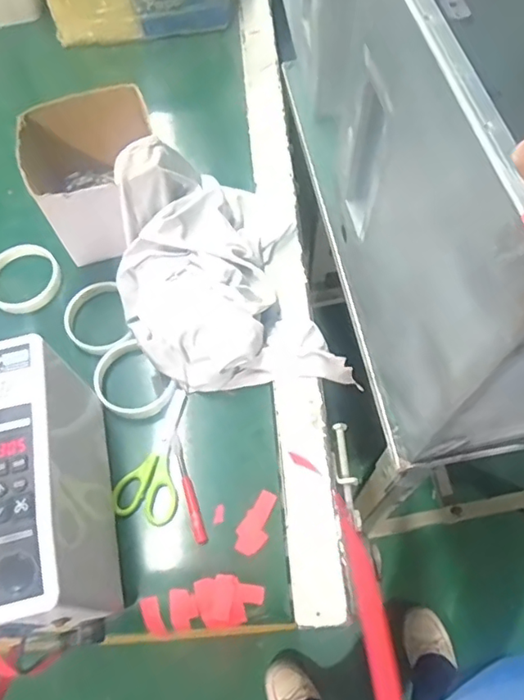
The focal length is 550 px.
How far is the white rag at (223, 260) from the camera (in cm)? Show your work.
Edge pixels: (150, 136), (255, 386)
Physical size across the view ≈ 27.8 cm
Size in pixels = √((255 - 150)² + (386 - 136)²) = 271 px
Distance = focal length · physical size / size in pixels = 550 · 27.8 / 271 = 56.4 cm
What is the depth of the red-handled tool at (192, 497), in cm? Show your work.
Edge pixels: (173, 438), (202, 545)
Physical size across the view ≈ 10.5 cm
Size in pixels = √((202 - 173)² + (545 - 438)²) = 111 px
Distance = focal length · physical size / size in pixels = 550 · 10.5 / 111 = 52.0 cm
